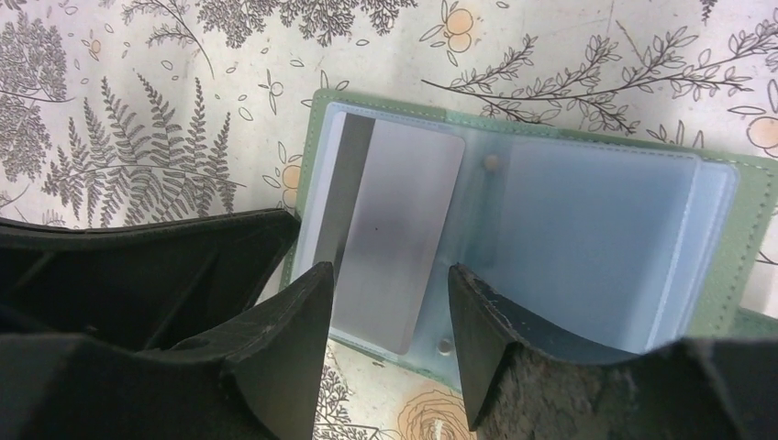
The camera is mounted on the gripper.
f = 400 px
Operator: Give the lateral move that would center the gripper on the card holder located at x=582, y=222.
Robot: right by 62 mm
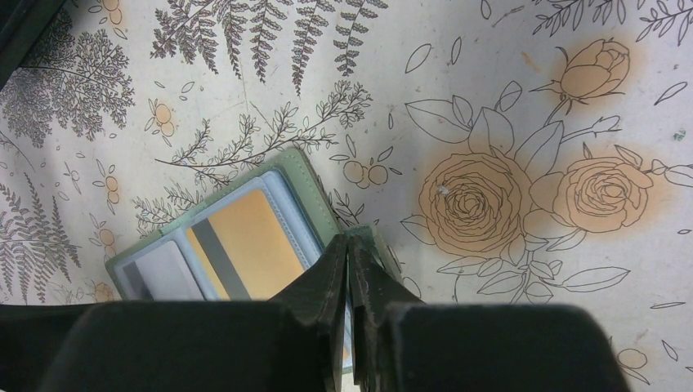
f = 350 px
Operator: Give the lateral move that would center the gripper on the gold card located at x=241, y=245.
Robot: left by 49 mm
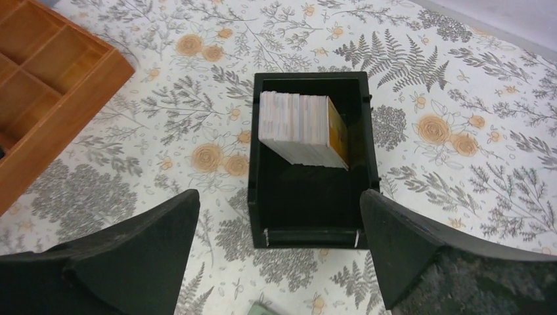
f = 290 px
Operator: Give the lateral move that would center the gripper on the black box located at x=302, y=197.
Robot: right by 26 mm
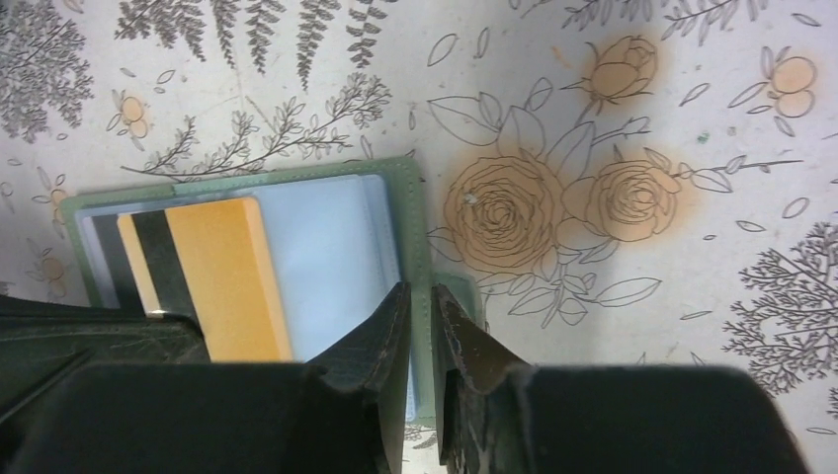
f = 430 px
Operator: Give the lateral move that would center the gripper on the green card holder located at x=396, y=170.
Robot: left by 9 mm
